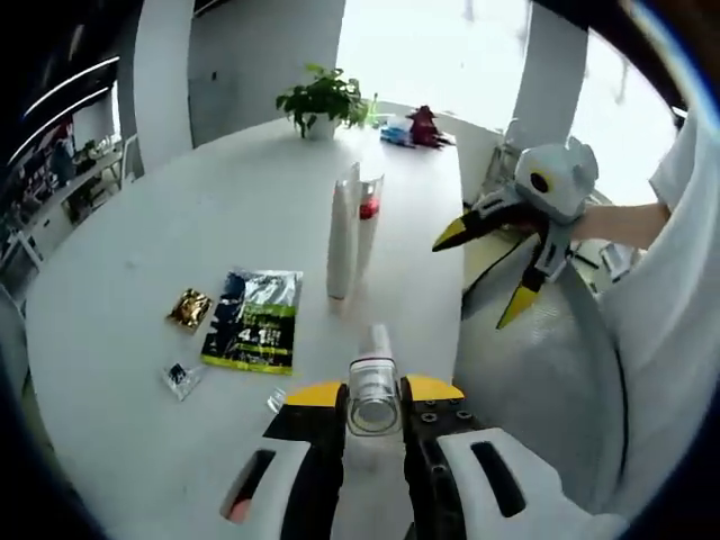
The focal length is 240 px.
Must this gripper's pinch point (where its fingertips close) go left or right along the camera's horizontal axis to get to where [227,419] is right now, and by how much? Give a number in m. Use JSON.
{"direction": "left", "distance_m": 0.146}

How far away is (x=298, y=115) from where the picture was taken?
31.66 inches

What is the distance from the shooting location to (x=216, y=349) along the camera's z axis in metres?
0.241

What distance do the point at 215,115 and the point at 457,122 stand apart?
301.0cm

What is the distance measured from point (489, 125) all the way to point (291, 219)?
2359mm

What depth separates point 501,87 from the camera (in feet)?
4.880

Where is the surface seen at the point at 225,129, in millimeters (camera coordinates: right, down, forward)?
(-1890, -1894, 2409)

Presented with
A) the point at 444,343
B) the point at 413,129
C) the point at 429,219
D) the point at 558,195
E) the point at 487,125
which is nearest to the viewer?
the point at 558,195

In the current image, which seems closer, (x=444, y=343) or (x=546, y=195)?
(x=546, y=195)

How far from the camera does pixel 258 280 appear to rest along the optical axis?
329mm

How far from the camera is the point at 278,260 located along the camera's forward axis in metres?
0.368

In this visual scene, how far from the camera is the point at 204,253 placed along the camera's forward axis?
357 mm

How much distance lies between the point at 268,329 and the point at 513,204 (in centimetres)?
32.8

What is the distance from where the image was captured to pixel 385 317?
31.8 centimetres

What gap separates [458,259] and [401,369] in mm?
254

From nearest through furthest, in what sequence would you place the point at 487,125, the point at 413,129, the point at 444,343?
the point at 444,343 → the point at 413,129 → the point at 487,125

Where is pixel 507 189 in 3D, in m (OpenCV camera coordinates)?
(0.167, -0.094, 0.232)

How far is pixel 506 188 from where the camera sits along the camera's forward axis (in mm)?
233

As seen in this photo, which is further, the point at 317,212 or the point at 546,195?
the point at 317,212

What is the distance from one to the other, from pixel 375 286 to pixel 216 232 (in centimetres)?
32.7

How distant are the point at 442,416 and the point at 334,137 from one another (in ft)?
3.717

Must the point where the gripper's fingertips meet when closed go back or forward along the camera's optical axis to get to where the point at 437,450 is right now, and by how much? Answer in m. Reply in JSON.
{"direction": "back", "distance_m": 0.074}

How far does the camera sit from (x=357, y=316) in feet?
1.028

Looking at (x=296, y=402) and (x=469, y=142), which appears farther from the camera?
(x=469, y=142)

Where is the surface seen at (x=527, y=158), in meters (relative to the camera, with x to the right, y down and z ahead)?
(0.154, -0.107, 0.170)

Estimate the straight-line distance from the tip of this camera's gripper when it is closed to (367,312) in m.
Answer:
0.197

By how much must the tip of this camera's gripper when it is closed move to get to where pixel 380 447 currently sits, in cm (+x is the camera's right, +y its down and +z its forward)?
(1.9, 13.2, 7.2)
